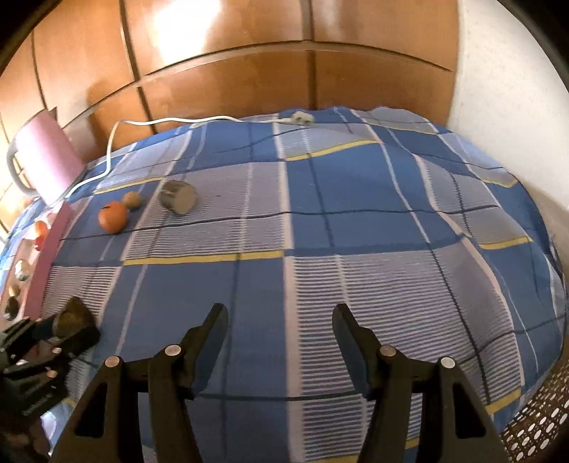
**From this vantage point, how far off is the orange at (113, 217)?**
About 7.6 inches.

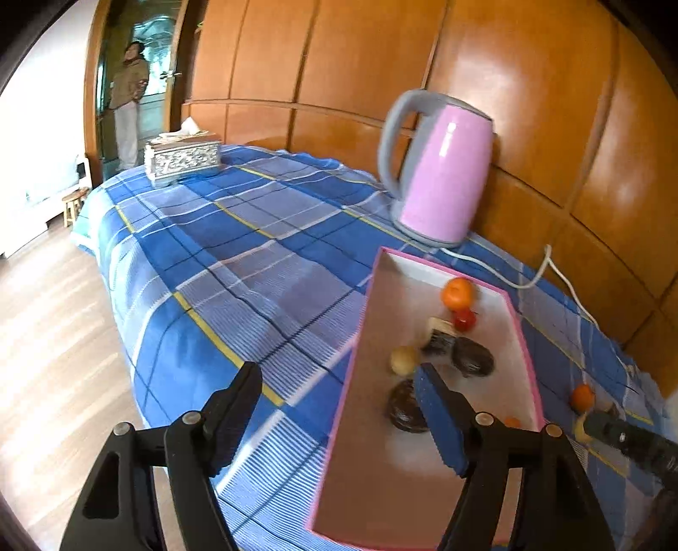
**From this vantage point, how far off is the pink kettle at (441, 170)?**
About 12.8 inches.

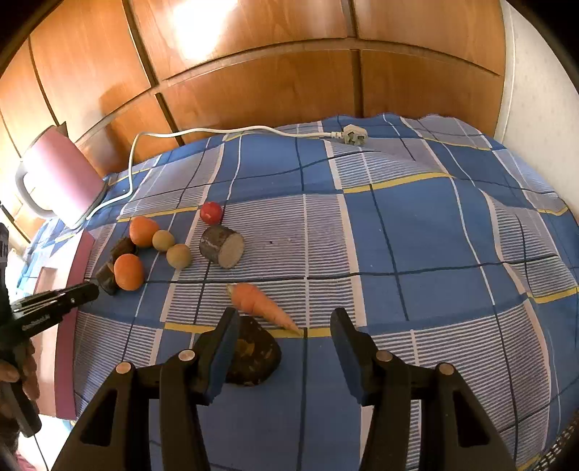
**From this vantage point, how far off is the blue plaid cloth at (416, 225)?**
About 7.4 inches.

